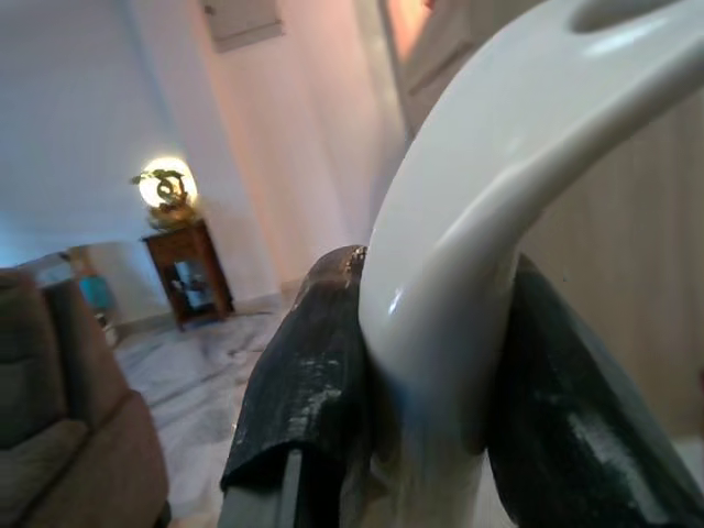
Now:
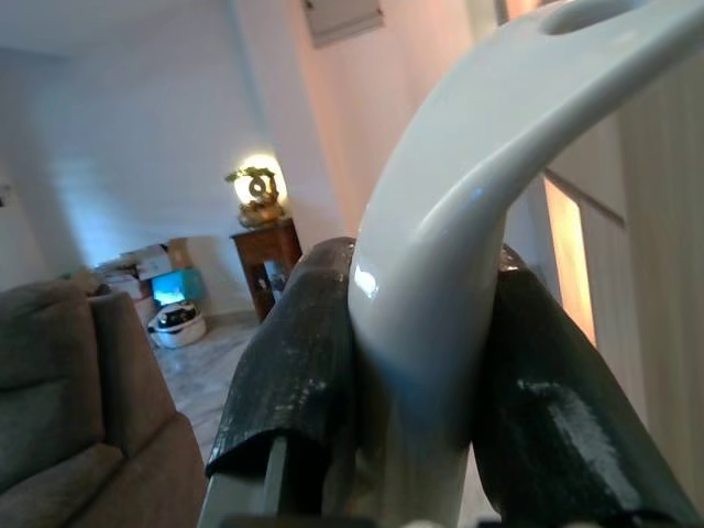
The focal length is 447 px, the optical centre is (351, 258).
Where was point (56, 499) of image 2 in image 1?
[37, 465]
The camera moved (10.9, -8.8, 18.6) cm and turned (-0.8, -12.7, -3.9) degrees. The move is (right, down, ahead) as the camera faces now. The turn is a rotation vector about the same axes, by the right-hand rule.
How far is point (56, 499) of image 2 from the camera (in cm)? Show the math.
Match in image 1: (37, 465)
Lens distortion: small
Without the rotation = (37, 465) rotated by (0.8, 12.7, 3.9) degrees = (157, 418)
Shift in x = 157 - 56 = 101 px
Pixels from centre = 157 - 351 = -194 px
Depth = (focal length · move right - pixels from centre · move ahead) / shift = (447 · 10.9 - (-194) · 18.6) / 101 = (4872.3 - (-3608.4)) / 101 = 8480.7 / 101 = 84.0 cm
